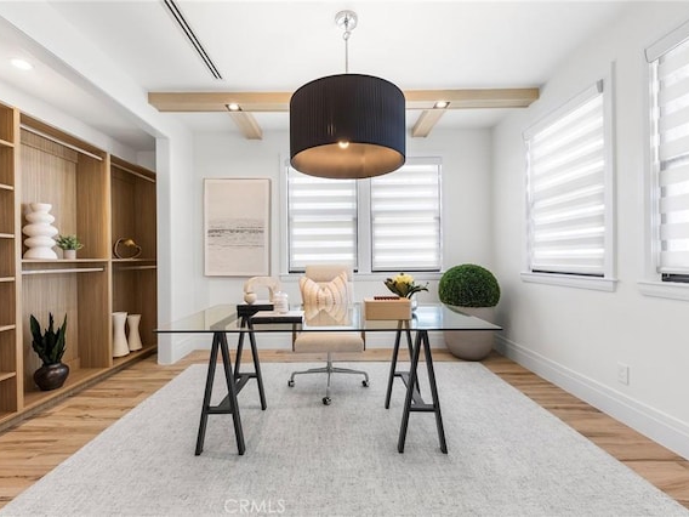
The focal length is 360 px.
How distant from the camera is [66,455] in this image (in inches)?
78.4

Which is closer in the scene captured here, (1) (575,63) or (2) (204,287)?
(1) (575,63)

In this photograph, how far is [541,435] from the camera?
2.22 meters

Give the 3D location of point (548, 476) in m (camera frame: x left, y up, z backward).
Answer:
(-1.01, -1.08, -1.81)

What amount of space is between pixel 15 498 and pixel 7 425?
959 mm

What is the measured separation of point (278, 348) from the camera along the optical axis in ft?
14.4

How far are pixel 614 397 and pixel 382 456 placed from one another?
1.70 meters

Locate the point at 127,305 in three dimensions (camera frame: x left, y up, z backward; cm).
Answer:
(256, -55, -417)

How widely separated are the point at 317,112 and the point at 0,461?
254 cm

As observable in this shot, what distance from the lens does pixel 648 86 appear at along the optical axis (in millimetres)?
2199

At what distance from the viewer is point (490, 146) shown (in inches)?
175

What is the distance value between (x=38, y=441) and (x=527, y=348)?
3966 mm

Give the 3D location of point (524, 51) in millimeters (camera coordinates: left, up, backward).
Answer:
(-1391, 1602, -2815)

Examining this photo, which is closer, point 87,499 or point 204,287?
point 87,499

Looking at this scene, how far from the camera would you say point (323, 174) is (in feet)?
7.49

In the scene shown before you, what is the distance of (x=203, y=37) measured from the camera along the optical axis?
8.26 feet

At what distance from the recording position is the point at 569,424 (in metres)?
2.38

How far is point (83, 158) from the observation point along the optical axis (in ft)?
11.3

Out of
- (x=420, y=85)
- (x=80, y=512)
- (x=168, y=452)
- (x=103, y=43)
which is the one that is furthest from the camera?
(x=420, y=85)

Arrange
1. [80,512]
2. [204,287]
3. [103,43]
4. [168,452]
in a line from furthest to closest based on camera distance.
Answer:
[204,287]
[103,43]
[168,452]
[80,512]

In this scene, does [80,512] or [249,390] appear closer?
[80,512]

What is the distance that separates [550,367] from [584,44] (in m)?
2.60

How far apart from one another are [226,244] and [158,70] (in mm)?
1970
